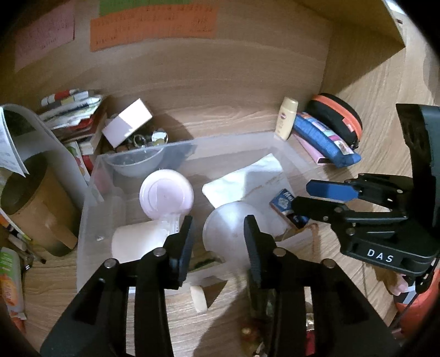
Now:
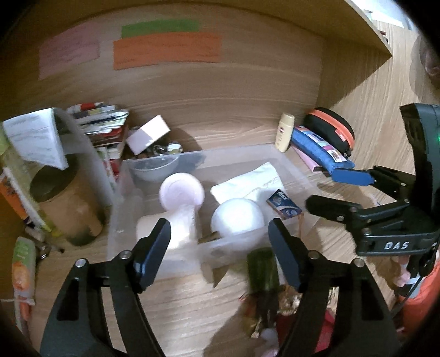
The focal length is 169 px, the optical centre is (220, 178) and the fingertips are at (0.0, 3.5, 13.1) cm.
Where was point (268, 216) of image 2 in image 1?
[272, 222]
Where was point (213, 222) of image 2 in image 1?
[205, 231]
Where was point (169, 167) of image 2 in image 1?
[152, 161]
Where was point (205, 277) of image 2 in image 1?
[198, 296]
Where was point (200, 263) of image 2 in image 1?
[190, 280]
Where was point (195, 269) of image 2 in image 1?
[186, 286]
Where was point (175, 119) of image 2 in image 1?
[161, 102]
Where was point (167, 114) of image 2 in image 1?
[152, 98]
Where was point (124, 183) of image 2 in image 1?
[100, 182]
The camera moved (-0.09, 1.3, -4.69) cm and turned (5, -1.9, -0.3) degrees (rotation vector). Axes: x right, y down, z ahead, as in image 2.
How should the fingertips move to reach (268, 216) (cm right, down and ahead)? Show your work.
Match in image 1: (272, 222)
Lens distortion: small
Without the rotation = (272, 222) rotated by (-5, 1.9, 0.3) degrees = (279, 239)
Shift in y = 239 - 216 = 23 px
Pixels from centre = 239 - 178 = 61 px
Depth = (focal length × move down - pixels from centre × move ahead) / shift = (169 × 1.3 - 61 × (-4.69)) / 23 = (219.7 - (-286.09)) / 23 = 505.79 / 23 = 22.0 cm
Right of the camera ≈ 6.6 cm
Down from the camera ≈ 5.3 cm
From the fingertips = (right, down, depth) - fingertips = (6.6, 5.3, 22.0) - (0.0, 3.5, 13.1) = (6.6, 1.8, 8.9) cm
If I closed now, would that point be between the fingertips? no
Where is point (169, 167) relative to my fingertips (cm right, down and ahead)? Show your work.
Match in image 1: (152, 161)
Lens distortion: too large to triangulate
Estimated depth ≈ 26.0 cm
Right of the camera ≈ -8.1 cm
Down from the camera ≈ -1.7 cm
From the fingertips = (right, down, depth) - fingertips = (-8.1, -1.7, 26.0) - (0.0, 3.5, 13.1) = (-8.1, -5.2, 12.9) cm
If I closed now, would that point be between the fingertips? no
